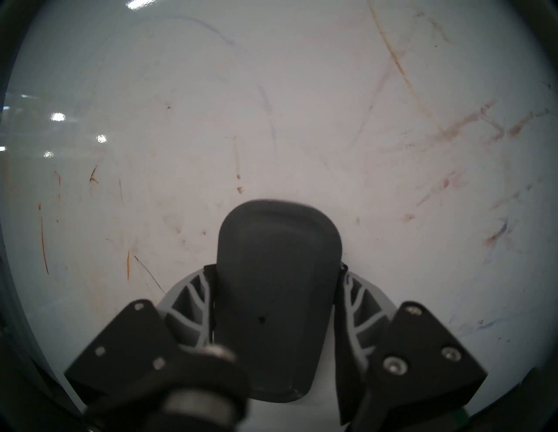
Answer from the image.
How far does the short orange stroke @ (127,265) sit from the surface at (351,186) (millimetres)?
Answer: I get 161 mm.
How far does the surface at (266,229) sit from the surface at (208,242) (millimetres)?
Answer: I get 54 mm.
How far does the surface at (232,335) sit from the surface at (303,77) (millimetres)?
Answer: I get 140 mm.
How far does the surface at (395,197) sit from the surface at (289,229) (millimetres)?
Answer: I get 61 mm.
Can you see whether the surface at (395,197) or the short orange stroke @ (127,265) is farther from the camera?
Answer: It would be the short orange stroke @ (127,265).
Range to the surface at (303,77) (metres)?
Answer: It's 0.107 m away.
